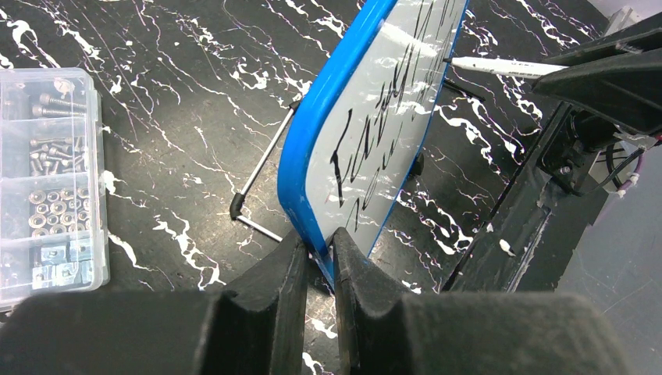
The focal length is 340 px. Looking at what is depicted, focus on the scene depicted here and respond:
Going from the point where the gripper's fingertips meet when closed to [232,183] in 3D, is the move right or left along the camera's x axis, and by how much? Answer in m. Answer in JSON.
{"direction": "left", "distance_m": 0.095}

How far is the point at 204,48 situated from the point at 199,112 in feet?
0.260

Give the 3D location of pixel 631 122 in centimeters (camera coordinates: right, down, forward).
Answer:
(21.1, -4.7, 22.9)

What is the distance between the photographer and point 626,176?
1.627 feet

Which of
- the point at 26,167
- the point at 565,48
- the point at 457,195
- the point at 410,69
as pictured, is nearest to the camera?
the point at 410,69

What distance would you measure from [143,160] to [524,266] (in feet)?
1.514

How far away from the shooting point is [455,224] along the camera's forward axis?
41.1 cm

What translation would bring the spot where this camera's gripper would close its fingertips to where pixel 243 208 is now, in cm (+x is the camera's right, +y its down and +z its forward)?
(-8.2, 0.1, 20.5)

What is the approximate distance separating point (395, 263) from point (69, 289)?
0.309 m

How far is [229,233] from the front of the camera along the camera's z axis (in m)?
0.345

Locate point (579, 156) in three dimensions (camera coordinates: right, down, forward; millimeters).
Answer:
(364, -49, 476)

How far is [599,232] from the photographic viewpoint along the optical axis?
0.464 metres

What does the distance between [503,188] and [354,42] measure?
0.429m

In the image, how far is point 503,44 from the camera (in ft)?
1.644

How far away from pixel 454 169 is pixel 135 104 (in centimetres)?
37.8

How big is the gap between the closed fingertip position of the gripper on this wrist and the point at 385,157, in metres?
0.054

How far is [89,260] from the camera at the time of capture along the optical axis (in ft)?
0.932

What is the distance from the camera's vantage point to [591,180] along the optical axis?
1.572 ft

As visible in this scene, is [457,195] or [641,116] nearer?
[641,116]

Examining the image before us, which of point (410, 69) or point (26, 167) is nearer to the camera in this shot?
point (410, 69)

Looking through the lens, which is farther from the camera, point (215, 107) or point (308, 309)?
point (215, 107)

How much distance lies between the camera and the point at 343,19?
441mm

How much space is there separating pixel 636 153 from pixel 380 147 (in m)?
0.553

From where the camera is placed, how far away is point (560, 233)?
446mm

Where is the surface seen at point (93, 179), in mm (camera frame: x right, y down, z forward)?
(-206, -10, 298)

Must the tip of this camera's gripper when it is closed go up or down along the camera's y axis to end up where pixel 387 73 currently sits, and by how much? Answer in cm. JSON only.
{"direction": "up", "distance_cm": 5.6}

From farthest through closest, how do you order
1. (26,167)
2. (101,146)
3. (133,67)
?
1. (133,67)
2. (101,146)
3. (26,167)
